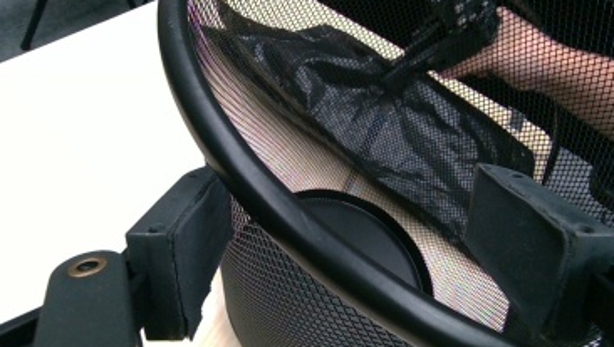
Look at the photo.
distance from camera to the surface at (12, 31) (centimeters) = 131.2
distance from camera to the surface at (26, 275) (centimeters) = 29.7
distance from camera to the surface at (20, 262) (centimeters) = 30.2
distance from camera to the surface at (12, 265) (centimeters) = 29.9
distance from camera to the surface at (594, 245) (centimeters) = 6.4
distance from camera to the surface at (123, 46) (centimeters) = 47.2
